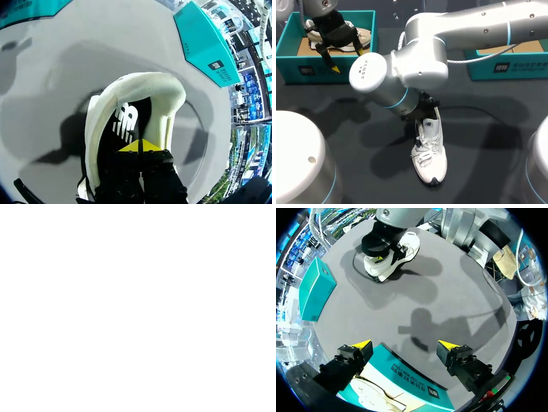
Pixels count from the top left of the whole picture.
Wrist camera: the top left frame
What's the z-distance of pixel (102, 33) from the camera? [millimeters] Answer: About 178 millimeters from the camera.
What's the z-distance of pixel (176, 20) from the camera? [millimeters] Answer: About 330 millimeters from the camera.
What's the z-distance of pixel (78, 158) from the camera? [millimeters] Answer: About 122 millimeters from the camera.
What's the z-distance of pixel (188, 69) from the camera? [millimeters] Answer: About 288 millimeters from the camera.
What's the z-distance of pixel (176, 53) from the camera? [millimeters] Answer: About 276 millimeters from the camera.
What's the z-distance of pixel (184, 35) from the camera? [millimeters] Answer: About 292 millimeters from the camera.
